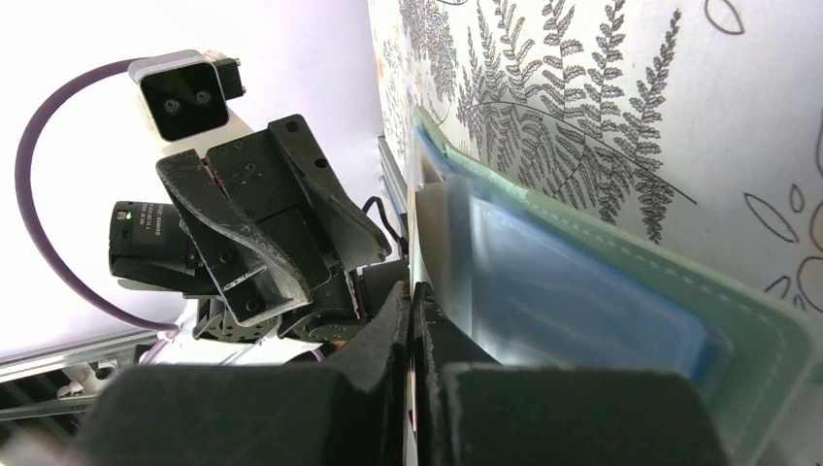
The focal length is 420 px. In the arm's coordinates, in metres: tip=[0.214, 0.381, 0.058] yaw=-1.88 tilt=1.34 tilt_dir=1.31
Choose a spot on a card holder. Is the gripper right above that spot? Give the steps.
Card holder: pixel (744, 342)
Going straight down, the gripper lands at: (478, 275)
Error right in the image ≈ 0.058 m
Error up in the image ≈ 0.057 m, after correcting for the viewing angle (in raw pixels, the point is below the landing spot)
Image right, in the arm's axes = (cos(yaw), sin(yaw)) = (cos(-1.88), sin(-1.88)) = (-0.304, -0.953)
Image up, in the arm's axes = (-sin(yaw), cos(yaw)) = (0.953, -0.304)
Move = error right × image right + error up × image up = 0.058 × (-0.304, -0.953) + 0.057 × (0.953, -0.304) = (0.037, -0.073) m
Goal = tip + move = (0.214, 0.381) + (0.037, -0.073) = (0.251, 0.308) m
Length of the move = √(0.037² + (-0.073)²) = 0.082 m
Lined up (within 0.02 m)? 0.082 ≥ 0.02, so no
